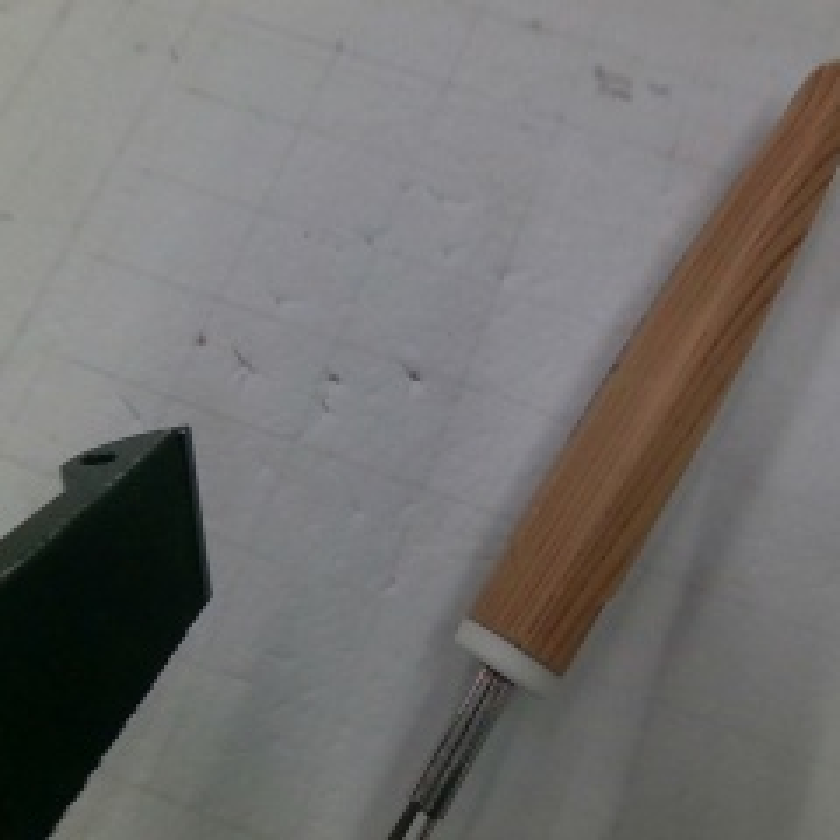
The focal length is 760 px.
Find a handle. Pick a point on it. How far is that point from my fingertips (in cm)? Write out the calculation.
Where the fingertips would meet: at (555, 470), depth ~ 11.4 cm
Handle: at (677, 383), depth ~ 11.9 cm
Ahead = object depth - fingertip depth = 11.9 - 11.4 = 0.5 cm
Right of the fingertips ~ 2.0 cm
Down from the fingertips ~ -1.3 cm
Total distance = sqrt(ahead**2 + right**2 + down**2) = sqrt(0.5**2 + 2.0**2 + (-1.3)**2) = 2.4 cm
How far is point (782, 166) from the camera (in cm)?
13.3
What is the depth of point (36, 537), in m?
0.065
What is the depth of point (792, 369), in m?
0.142
